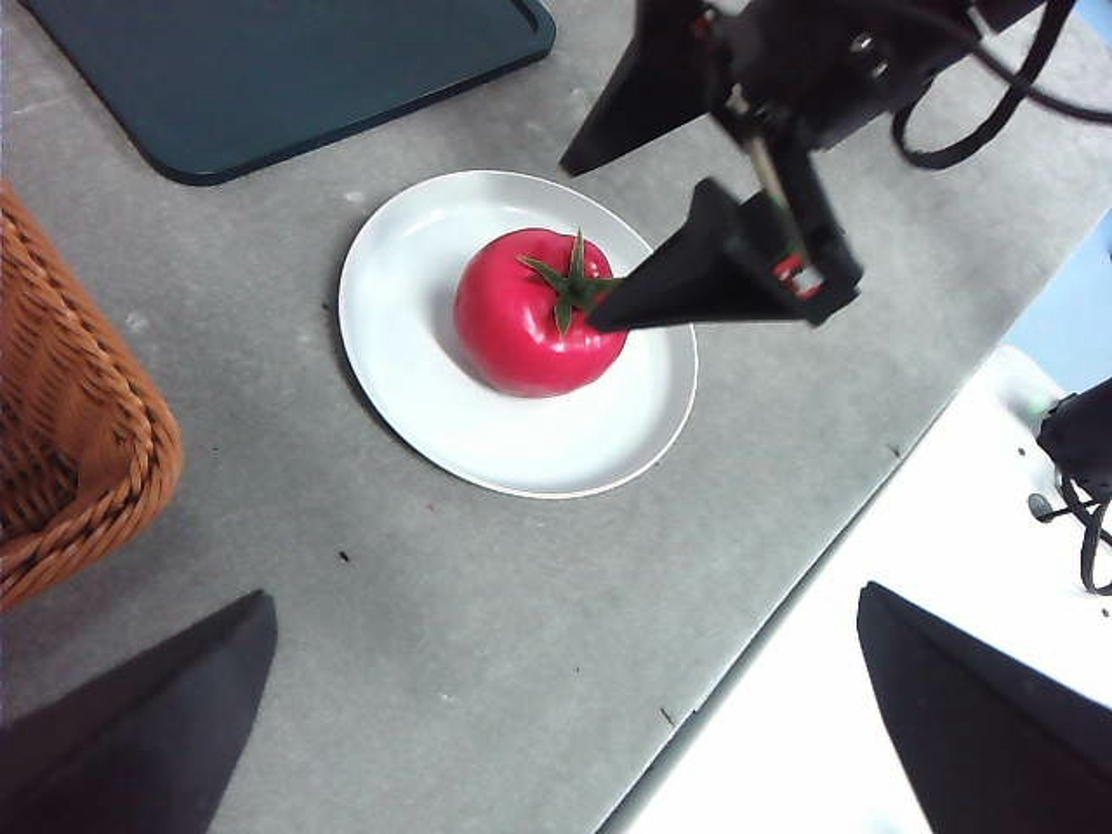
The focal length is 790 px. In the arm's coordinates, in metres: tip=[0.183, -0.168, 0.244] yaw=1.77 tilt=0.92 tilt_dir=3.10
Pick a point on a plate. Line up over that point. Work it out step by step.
Plate: at (436, 400)
Going straight down, the gripper lands at: (404, 775)
Error right in the image ≈ -0.003 m
Error up in the image ≈ 0.163 m
Image right, in the arm's axes = (cos(yaw), sin(yaw)) = (cos(1.77), sin(1.77)) = (-0.198, 0.980)
Image up, in the arm's axes = (-sin(yaw), cos(yaw)) = (-0.980, -0.198)
Move = error right × image right + error up × image up = -0.003 × (-0.198, 0.980) + 0.163 × (-0.980, -0.198) = (-0.159, -0.035) m
Goal = tip + move = (0.183, -0.168) + (-0.159, -0.035) = (0.024, -0.203) m
Length of the move = √((-0.159)² + (-0.035)²) = 0.163 m
Lined up before the move (within 0.02 m)? 0.163 ≥ 0.02, so no
